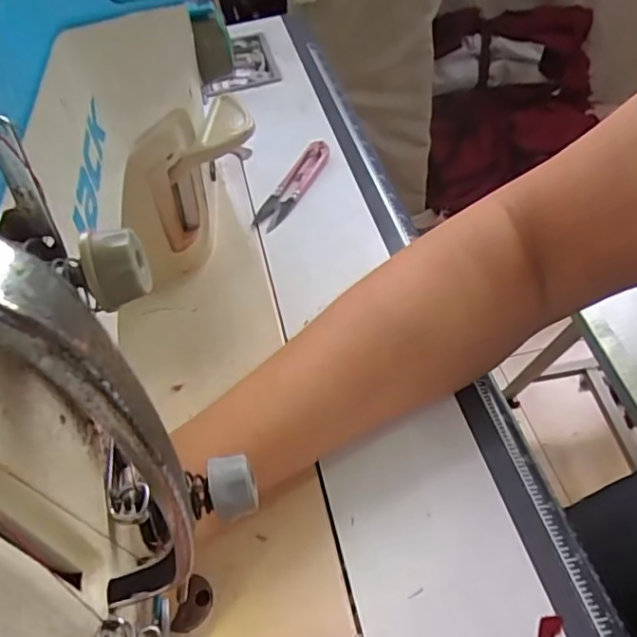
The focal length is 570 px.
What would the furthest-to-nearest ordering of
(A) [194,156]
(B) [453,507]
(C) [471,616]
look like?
(A) [194,156] > (B) [453,507] > (C) [471,616]

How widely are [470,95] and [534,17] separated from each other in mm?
227

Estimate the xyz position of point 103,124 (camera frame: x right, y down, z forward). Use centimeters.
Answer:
(-7.3, -6.5, 19.9)

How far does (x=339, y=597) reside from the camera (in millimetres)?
248

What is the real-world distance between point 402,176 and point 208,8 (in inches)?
39.12

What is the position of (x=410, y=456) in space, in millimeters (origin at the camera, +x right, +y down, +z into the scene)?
(47, 71, 289)

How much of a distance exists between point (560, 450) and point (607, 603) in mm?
877

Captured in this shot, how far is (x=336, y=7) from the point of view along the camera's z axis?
0.939 m

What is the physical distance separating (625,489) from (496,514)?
0.823ft

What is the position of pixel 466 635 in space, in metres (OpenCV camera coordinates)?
(0.062, 0.133, 0.233)

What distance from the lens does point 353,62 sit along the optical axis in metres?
1.042

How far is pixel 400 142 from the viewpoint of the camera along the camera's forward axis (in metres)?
1.259

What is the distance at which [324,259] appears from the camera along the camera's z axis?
399 mm

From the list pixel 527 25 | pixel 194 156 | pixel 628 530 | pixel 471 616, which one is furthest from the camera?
pixel 527 25

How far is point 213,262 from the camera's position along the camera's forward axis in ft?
1.325

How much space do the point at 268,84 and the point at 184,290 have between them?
0.896 ft

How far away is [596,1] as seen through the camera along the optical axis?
54.17 inches

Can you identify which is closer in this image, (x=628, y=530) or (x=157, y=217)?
(x=157, y=217)

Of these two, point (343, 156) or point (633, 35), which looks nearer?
point (343, 156)

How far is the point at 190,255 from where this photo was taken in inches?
15.13

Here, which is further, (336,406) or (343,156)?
(343,156)

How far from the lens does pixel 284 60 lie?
0.592 m

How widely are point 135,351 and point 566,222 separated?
252 mm
